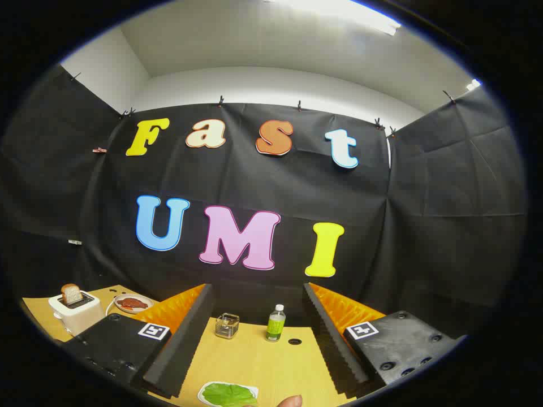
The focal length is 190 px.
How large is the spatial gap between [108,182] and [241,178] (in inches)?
34.73

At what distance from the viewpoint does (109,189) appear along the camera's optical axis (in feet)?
2.686

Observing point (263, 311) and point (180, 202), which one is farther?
point (180, 202)

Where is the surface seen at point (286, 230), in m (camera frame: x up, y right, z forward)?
(-0.135, 0.067, 0.805)

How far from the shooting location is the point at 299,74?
111.2 cm

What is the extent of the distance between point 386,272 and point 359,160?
0.685 m

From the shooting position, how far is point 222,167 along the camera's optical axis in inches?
34.04

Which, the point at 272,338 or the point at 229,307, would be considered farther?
the point at 229,307

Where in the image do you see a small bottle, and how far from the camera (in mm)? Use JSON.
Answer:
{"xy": [276, 323], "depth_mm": 507}

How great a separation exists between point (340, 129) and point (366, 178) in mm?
358

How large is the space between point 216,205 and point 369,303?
3.162 feet

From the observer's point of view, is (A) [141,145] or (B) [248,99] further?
(B) [248,99]

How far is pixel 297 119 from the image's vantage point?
3.103ft

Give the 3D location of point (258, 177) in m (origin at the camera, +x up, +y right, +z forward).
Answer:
(0.141, -0.059, 0.857)

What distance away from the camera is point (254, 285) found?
74.6cm

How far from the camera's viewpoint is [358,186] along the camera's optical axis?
868 mm

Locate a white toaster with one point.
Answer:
(76,312)

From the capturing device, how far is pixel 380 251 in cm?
79.1

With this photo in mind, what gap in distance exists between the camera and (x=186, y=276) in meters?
0.744
